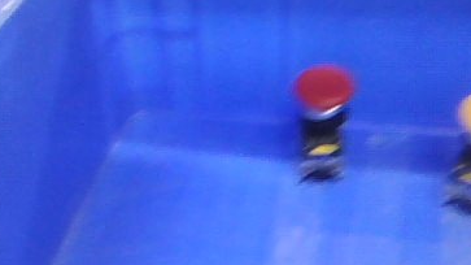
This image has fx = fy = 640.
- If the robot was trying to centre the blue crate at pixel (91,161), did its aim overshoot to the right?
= yes
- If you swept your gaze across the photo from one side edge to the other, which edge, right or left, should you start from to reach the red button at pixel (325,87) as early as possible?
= right
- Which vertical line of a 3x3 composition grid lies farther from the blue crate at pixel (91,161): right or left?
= right
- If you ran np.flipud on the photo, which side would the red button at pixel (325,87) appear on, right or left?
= right
